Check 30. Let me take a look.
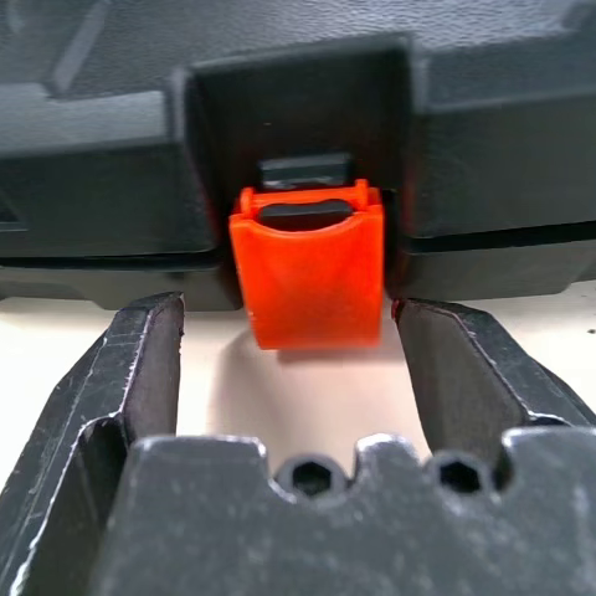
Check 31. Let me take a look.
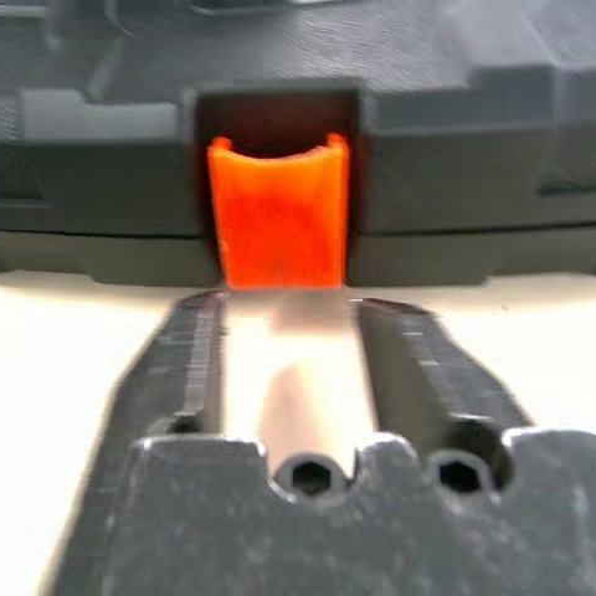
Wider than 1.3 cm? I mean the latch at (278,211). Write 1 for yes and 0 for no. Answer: 1
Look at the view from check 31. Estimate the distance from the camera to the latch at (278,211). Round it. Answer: About 10 cm.
